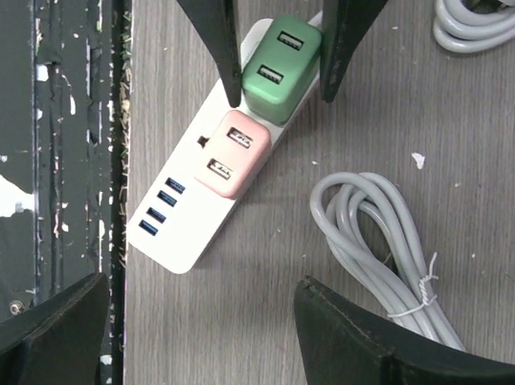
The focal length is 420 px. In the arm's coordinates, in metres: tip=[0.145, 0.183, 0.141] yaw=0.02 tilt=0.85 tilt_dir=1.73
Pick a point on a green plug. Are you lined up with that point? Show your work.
Green plug: pixel (280, 69)
Going straight down, the gripper lands at: (232, 254)
Gap right in the picture: about 0.030 m
Gap up in the picture: about 0.093 m
Picture right, in the arm's axes = (cos(yaw), sin(yaw)) = (cos(0.02), sin(0.02)) = (1.000, 0.020)
Picture up, in the arm's axes = (-sin(yaw), cos(yaw)) = (-0.020, 1.000)
Move = gap right * picture right + gap up * picture up = 0.030 * (1.000, 0.020) + 0.093 * (-0.020, 1.000) = (0.028, 0.094) m
Goal = tip + move = (0.145, 0.183) + (0.028, 0.094) = (0.173, 0.277) m
Distance to move = sqrt(0.028^2 + 0.094^2) = 0.098 m
Lined up (within 0.02 m)? 0.098 >= 0.02, so no
